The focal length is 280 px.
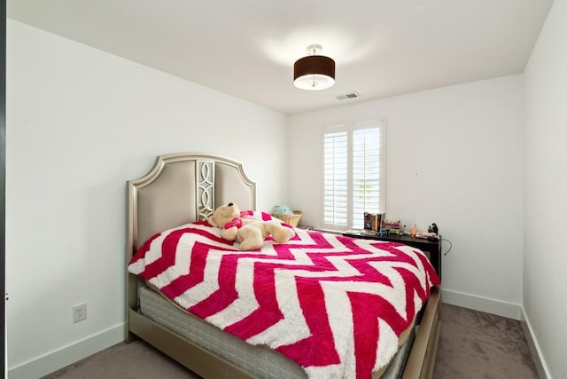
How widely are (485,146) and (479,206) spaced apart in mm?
614

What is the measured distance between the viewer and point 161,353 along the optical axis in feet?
7.16

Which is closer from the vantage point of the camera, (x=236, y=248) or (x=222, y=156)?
(x=236, y=248)

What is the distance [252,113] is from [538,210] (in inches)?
118

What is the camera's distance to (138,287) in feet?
7.81

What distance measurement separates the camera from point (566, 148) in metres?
1.51

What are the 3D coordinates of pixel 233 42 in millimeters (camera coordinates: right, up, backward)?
(-367, 1078, -2084)

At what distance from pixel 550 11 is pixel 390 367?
7.27 ft

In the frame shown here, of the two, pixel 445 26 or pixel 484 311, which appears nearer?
pixel 445 26

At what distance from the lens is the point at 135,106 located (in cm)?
244

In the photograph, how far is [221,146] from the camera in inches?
128

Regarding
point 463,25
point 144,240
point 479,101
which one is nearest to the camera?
point 463,25

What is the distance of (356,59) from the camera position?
2.37 m

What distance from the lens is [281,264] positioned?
1.87 meters

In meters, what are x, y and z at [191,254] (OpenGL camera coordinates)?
(-0.66, -0.46, -2.04)

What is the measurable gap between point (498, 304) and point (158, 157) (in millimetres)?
3556

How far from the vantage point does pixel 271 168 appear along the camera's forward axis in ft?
13.1

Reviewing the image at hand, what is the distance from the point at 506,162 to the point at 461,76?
950 millimetres

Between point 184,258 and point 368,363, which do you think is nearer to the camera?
point 368,363

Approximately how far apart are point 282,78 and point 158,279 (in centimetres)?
208

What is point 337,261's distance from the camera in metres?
1.99

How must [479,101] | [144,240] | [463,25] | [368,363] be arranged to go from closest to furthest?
[368,363] → [463,25] → [144,240] → [479,101]

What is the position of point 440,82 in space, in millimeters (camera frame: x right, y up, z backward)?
(1619, 1094, -2928)
